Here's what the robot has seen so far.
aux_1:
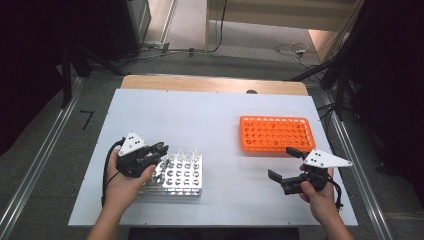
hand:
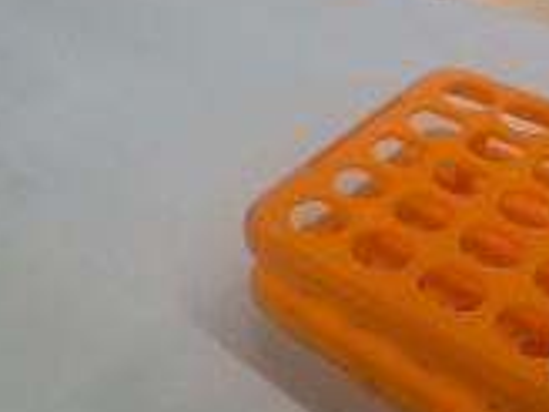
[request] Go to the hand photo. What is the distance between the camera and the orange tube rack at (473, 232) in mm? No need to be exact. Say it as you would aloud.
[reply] Two hundred twenty-nine millimetres
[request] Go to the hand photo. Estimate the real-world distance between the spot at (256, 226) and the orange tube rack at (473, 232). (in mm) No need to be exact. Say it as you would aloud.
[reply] Sixty-four millimetres
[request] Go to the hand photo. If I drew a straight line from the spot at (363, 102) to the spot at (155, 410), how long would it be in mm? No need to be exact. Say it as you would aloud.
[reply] Two hundred millimetres
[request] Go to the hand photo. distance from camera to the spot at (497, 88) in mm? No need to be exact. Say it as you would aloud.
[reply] Two hundred eighty-eight millimetres
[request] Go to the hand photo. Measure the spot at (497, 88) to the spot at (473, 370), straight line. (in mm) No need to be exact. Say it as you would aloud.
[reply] One hundred twenty-nine millimetres
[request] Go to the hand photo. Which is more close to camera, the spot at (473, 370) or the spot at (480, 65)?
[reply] The spot at (473, 370)
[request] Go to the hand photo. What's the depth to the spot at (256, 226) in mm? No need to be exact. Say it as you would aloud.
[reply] Two hundred twenty-eight millimetres
